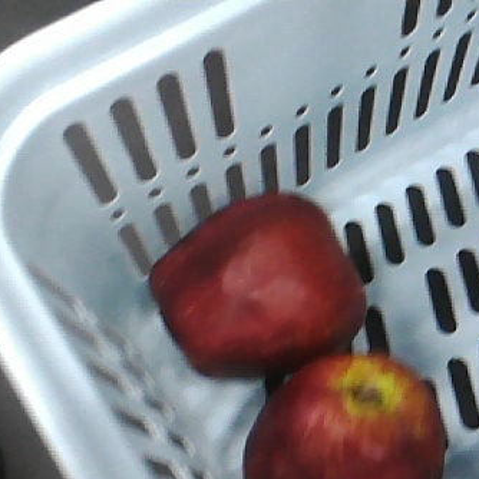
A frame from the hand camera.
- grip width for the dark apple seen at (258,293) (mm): 77
